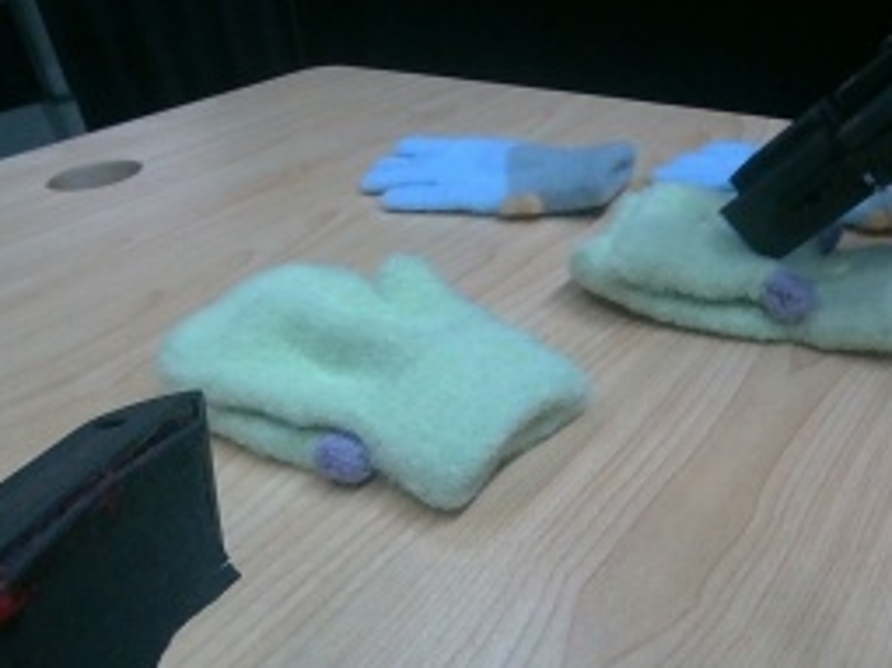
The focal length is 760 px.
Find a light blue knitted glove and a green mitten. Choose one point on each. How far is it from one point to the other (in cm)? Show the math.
Light blue knitted glove: pixel (480, 176), depth ≈ 35.3 cm
Green mitten: pixel (362, 375), depth ≈ 20.6 cm
Offset in the image plane ≈ 10.1 cm
Depth offset = 35.3 - 20.6 = 14.7 cm
Straight-line distance = √(offset in the image plane² + depth offset²) = √(10.1² + 14.7²) = 17.8 cm
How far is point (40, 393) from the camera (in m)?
0.241
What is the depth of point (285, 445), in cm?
20.4
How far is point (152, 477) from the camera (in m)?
0.078
